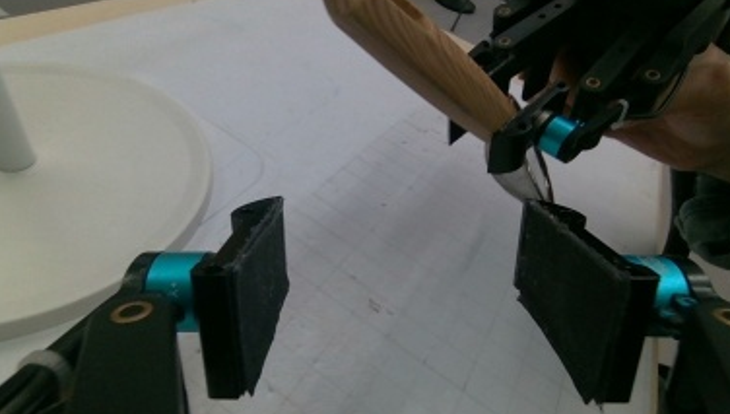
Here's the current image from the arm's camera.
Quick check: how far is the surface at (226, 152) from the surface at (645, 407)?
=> Around 30.8 centimetres.
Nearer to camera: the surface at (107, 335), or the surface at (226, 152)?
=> The surface at (107, 335).
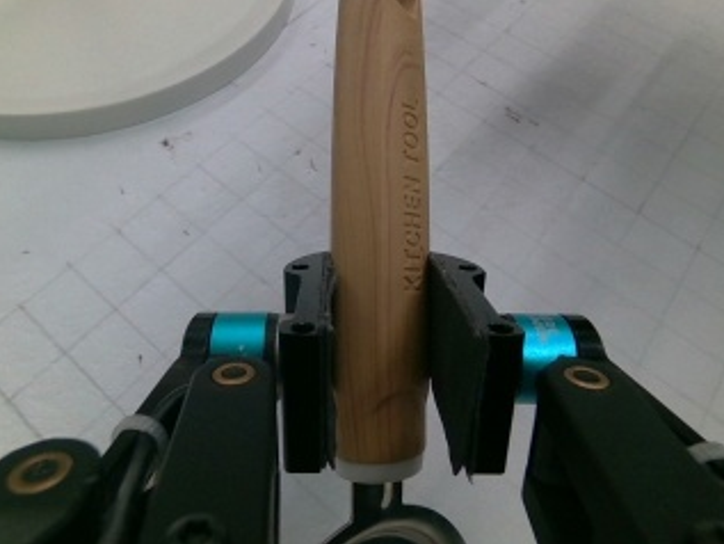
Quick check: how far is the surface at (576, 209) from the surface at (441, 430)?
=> Around 10.5 centimetres.
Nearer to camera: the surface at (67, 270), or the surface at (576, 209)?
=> The surface at (67, 270).
